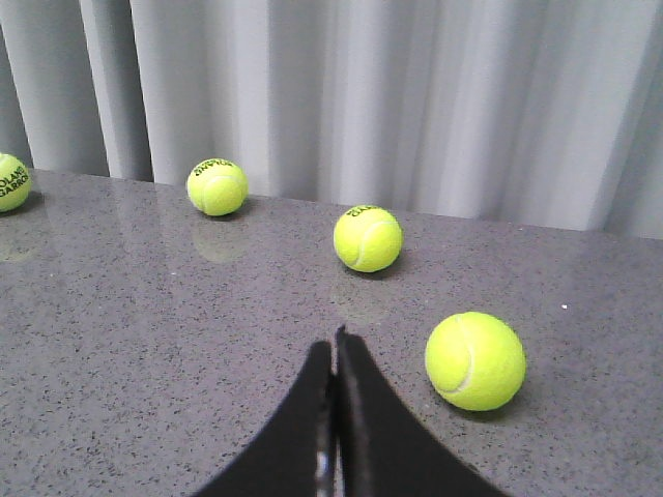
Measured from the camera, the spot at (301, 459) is 3 inches away.
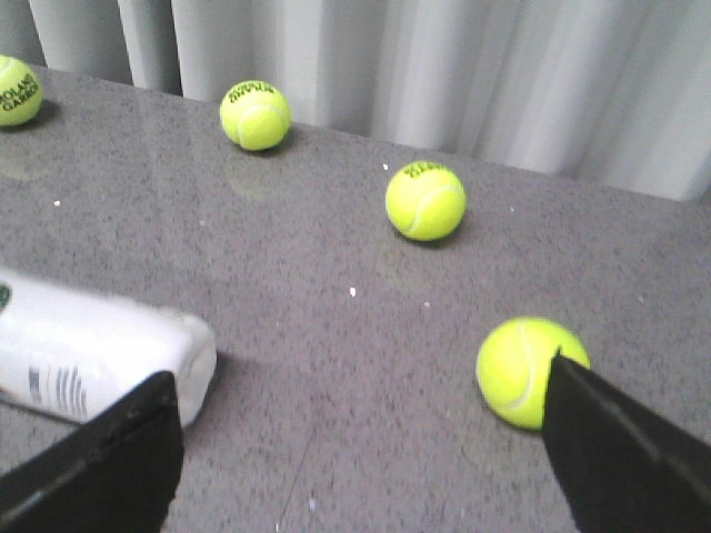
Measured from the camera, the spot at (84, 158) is 21 inches away.
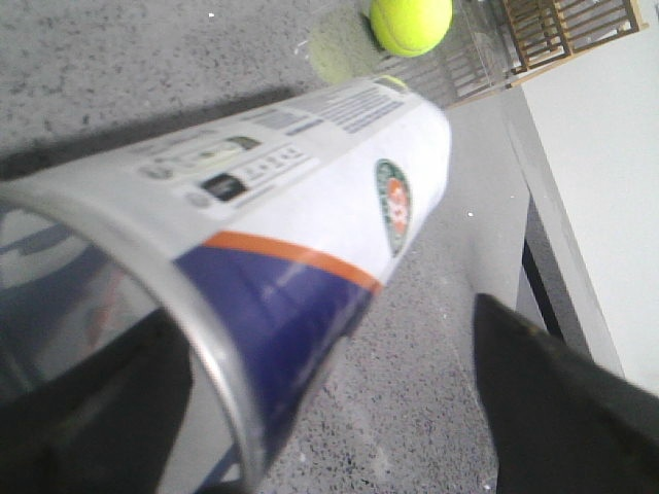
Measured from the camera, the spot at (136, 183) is 3 inches away.
